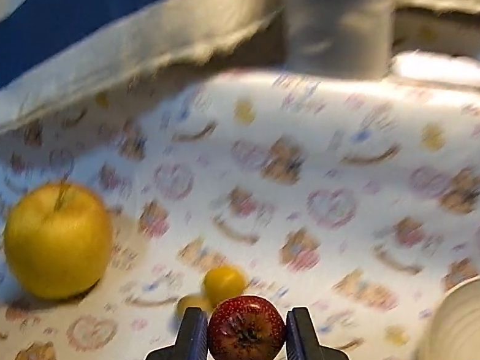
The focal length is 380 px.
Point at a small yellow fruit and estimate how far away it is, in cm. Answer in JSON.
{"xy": [224, 282], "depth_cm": 25.1}
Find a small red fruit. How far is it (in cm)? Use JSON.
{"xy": [244, 334], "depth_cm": 11.6}
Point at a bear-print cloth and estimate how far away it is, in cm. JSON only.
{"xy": [354, 202], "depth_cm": 26.6}
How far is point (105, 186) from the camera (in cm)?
33.7
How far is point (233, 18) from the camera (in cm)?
23.5
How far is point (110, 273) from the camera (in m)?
0.290
